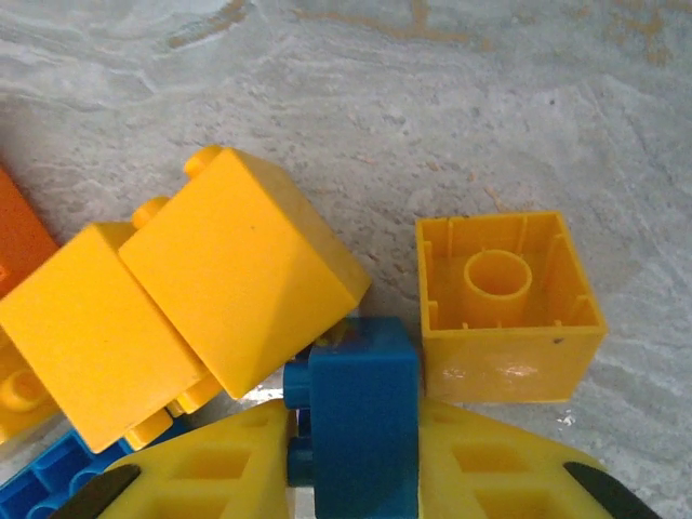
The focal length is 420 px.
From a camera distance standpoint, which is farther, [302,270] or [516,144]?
[516,144]

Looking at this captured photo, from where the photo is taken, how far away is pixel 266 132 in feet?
0.355

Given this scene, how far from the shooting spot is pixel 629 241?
0.322ft

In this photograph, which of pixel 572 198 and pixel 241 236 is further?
pixel 572 198

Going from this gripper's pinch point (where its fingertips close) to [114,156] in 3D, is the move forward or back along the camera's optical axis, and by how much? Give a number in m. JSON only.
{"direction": "forward", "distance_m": 0.022}

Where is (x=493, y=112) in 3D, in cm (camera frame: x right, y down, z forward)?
(3.5, -3.5, 10.0)

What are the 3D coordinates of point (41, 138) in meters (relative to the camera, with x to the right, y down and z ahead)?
(-0.086, -0.034, 0.118)

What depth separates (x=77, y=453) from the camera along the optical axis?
0.103 m

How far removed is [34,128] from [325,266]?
0.101 m

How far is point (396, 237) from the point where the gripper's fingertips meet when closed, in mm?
44

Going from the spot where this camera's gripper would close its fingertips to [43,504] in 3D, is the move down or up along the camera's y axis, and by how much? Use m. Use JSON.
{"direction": "down", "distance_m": 0.024}

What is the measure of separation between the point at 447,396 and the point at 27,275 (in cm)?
10.5

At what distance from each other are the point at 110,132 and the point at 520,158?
10.7cm

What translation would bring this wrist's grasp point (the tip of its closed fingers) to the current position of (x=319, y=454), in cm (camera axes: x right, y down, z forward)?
(-0.6, -0.1, -1.8)

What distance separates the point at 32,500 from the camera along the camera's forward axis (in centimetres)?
10.6

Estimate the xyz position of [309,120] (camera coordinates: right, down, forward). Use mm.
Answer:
(-10, -35, 106)

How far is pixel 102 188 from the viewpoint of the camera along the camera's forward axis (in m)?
0.116

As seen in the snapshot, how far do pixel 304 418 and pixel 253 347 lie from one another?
21 mm

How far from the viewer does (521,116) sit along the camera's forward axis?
0.099 m

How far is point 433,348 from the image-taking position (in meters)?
0.080

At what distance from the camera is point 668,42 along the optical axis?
0.306ft

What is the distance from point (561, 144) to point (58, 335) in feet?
0.390

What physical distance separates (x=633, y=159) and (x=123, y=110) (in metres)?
0.129

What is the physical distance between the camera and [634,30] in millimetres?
94

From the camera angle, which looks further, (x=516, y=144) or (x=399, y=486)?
(x=516, y=144)
